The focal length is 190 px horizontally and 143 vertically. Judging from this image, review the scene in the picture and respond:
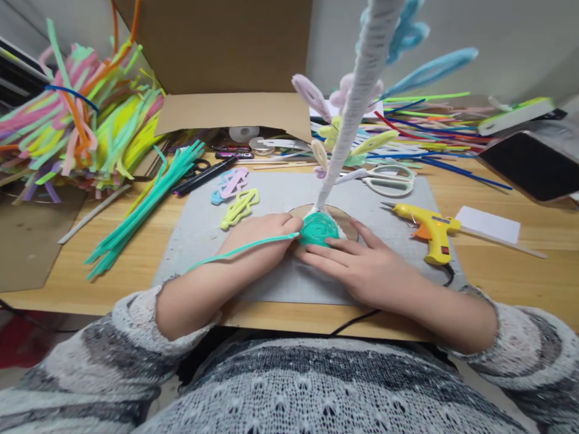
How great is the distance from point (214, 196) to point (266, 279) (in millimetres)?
207

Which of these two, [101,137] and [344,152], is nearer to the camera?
[344,152]

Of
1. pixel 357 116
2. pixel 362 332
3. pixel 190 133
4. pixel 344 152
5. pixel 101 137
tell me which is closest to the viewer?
pixel 357 116

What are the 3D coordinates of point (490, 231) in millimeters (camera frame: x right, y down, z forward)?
(326, 31, 310)

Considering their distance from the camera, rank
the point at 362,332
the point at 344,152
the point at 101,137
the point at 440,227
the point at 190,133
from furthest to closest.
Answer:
the point at 190,133 > the point at 101,137 > the point at 440,227 > the point at 362,332 > the point at 344,152

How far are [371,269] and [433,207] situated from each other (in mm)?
223

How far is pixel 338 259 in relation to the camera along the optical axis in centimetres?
22.6

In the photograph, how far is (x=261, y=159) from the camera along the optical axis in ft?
1.335

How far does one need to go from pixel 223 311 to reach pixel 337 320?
15.1 cm

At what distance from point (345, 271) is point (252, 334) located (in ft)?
0.719

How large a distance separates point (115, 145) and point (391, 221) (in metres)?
0.508

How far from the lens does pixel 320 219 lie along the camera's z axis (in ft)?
1.009

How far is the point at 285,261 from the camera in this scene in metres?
0.285

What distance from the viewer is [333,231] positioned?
0.960 ft

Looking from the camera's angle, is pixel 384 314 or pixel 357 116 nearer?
pixel 357 116

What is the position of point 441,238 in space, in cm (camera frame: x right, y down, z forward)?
(22.6, 4.2, 28.7)

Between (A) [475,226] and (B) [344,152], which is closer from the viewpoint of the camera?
(B) [344,152]

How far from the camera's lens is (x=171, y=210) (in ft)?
1.150

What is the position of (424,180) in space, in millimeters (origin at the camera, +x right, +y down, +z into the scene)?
(261, -93, 374)

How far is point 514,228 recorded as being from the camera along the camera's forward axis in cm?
31.2

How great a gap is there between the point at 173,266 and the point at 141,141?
32.9cm

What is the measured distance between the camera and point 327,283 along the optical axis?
274 millimetres

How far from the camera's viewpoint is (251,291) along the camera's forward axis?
272 millimetres
